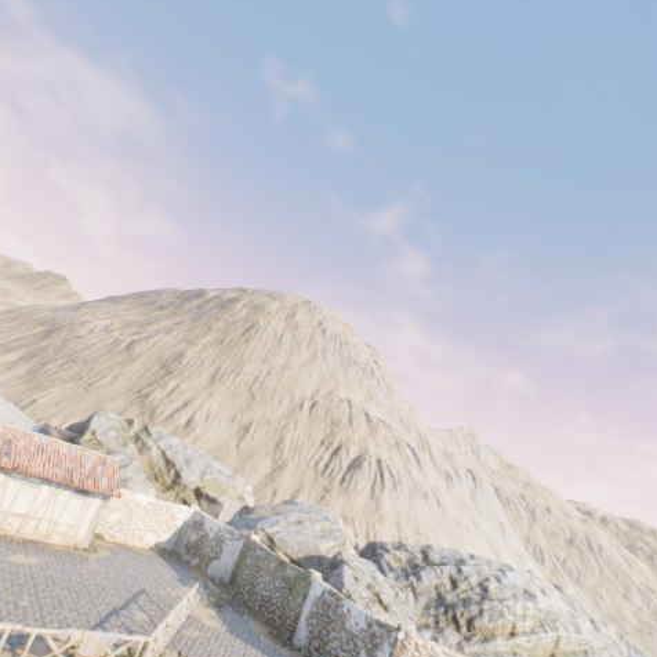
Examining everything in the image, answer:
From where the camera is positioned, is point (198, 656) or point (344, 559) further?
point (344, 559)

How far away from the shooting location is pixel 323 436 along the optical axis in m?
63.2

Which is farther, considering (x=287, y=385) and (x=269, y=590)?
(x=287, y=385)

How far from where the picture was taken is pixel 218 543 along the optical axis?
26.7 m

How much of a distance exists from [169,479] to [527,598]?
986 inches

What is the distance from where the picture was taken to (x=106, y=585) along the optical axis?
18.7 m

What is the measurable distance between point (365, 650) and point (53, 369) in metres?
59.7

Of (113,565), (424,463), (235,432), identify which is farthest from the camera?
(424,463)

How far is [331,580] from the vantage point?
22169mm

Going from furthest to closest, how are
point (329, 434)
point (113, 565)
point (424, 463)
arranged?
point (424, 463)
point (329, 434)
point (113, 565)

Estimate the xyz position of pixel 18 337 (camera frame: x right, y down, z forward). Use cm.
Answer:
(-4835, 204, 7079)

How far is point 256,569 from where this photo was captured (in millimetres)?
23611

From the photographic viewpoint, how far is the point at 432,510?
59.9 m

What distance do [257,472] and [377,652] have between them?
37585mm

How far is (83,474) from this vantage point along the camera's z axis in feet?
76.1

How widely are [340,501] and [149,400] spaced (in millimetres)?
27956

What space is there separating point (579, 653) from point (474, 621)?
20.3 feet

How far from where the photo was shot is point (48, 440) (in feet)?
80.1

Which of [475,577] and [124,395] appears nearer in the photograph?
[475,577]

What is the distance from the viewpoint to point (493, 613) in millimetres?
21770

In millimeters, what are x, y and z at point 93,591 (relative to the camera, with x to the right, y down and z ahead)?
(-9706, 10971, 17591)

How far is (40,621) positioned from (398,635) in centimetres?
1233

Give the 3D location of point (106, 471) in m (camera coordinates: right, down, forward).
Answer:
(-12.53, 8.29, 24.77)
